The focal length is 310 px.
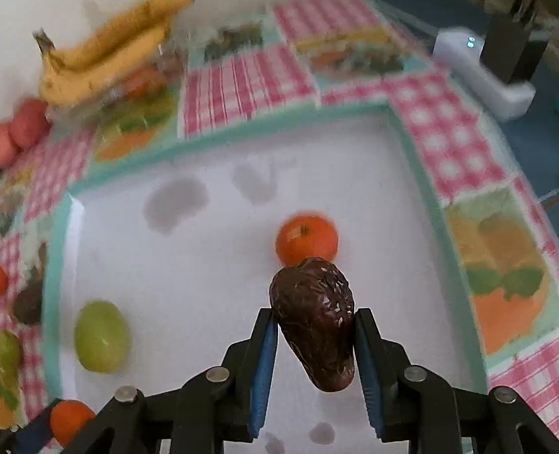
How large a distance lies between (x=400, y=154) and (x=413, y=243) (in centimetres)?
6.5

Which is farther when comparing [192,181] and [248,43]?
[248,43]

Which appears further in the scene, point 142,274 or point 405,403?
point 142,274

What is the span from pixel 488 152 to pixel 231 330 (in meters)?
0.23

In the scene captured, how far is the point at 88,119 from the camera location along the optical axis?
303 millimetres

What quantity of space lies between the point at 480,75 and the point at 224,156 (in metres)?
0.24

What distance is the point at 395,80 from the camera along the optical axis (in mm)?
235

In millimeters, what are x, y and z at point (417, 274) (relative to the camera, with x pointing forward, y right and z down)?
(170, 83, 29)

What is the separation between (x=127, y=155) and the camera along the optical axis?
0.864 feet

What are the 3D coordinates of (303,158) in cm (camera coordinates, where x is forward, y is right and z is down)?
(22.0, 1.7, -5.1)

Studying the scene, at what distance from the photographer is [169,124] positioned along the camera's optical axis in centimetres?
26.8

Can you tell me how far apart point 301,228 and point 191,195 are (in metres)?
0.10

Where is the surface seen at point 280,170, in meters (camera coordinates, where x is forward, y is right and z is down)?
(0.220, 0.000, -0.041)

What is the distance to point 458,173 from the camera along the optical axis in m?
0.20

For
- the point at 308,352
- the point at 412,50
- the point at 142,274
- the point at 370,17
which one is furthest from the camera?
the point at 370,17

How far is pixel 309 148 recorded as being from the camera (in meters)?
0.22

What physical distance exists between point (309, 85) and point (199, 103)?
0.11 m

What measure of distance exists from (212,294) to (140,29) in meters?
0.30

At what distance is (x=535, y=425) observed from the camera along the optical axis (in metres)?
0.04

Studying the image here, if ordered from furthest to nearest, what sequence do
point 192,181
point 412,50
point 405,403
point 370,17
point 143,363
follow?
point 370,17 → point 412,50 → point 192,181 → point 143,363 → point 405,403

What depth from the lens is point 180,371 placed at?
175mm

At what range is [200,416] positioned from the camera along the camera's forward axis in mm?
60

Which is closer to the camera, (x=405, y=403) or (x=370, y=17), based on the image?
(x=405, y=403)
